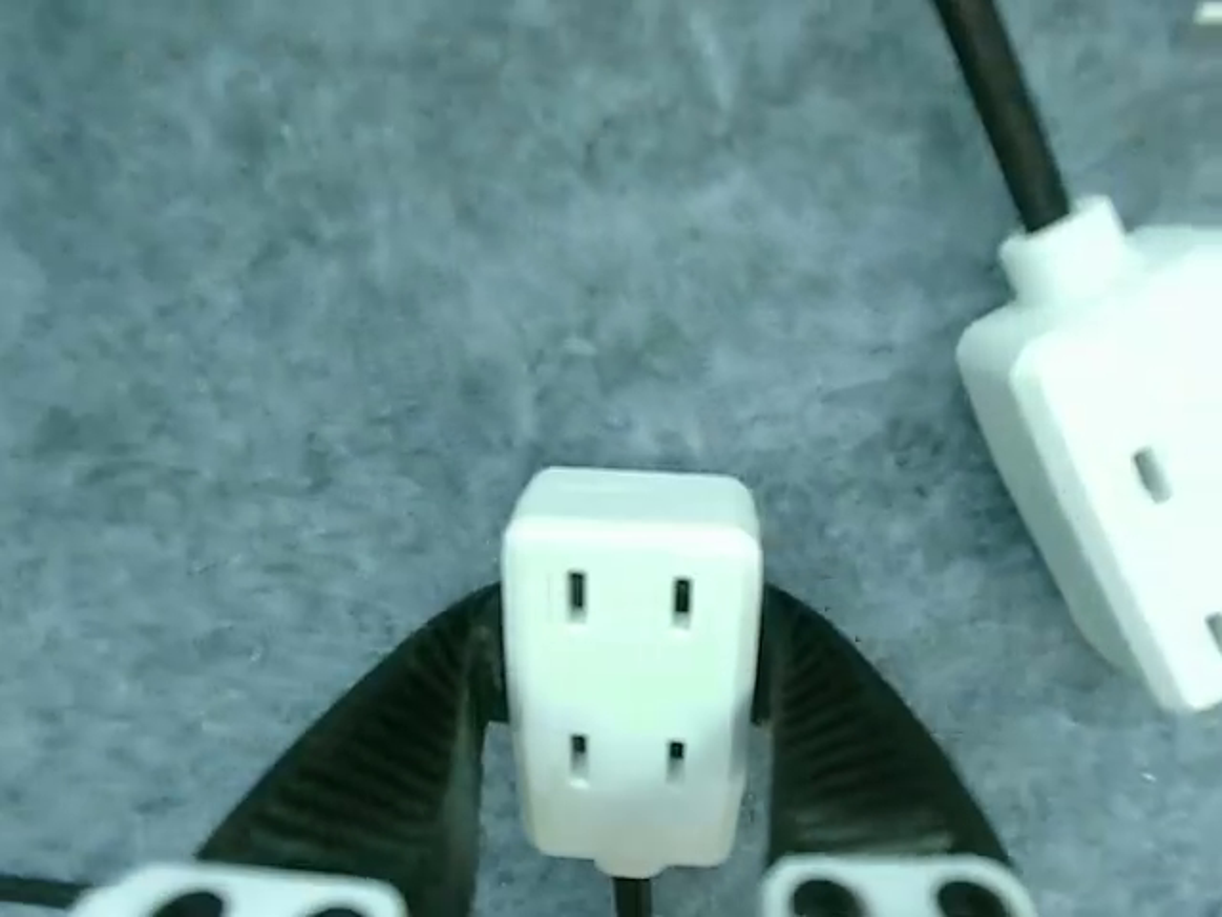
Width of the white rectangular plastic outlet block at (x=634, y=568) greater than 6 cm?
No
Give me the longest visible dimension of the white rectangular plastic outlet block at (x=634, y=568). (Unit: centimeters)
5.4 cm
